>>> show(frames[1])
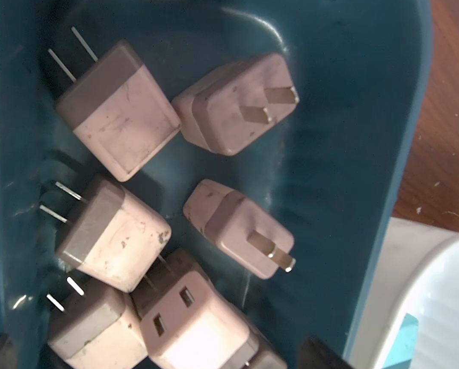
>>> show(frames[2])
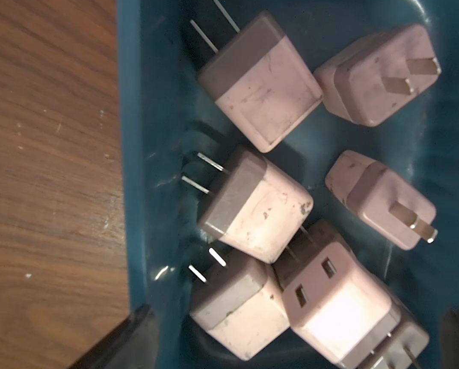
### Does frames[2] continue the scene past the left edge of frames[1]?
yes

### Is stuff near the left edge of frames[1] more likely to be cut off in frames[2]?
no

